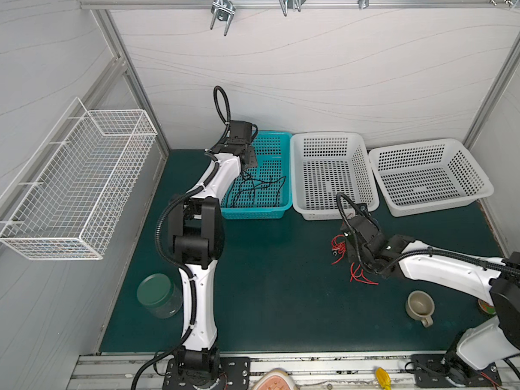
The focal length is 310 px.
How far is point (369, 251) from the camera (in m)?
0.68
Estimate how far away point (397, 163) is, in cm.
106.7
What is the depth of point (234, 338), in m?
0.81
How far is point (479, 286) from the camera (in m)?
0.49
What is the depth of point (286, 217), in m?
1.03
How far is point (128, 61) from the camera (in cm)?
96.4
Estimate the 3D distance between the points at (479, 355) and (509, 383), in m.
0.27
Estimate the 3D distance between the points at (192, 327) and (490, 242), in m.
0.90
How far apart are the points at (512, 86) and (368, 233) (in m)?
0.75
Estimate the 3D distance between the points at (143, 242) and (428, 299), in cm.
85.6
